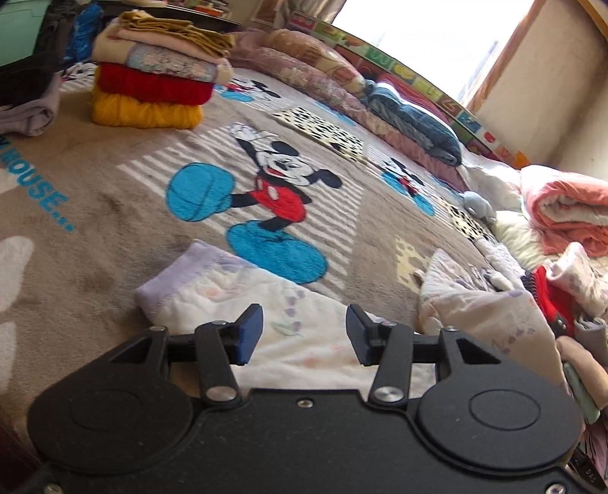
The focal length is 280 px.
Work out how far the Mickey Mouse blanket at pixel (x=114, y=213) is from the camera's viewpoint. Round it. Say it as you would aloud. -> twenty-two centimetres
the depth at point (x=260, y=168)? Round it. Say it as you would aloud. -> forty-two centimetres
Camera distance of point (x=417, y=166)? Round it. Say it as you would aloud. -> one hundred thirteen centimetres
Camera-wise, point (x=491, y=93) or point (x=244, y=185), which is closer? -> point (x=244, y=185)
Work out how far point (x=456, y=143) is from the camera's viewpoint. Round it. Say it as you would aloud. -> one hundred twenty centimetres
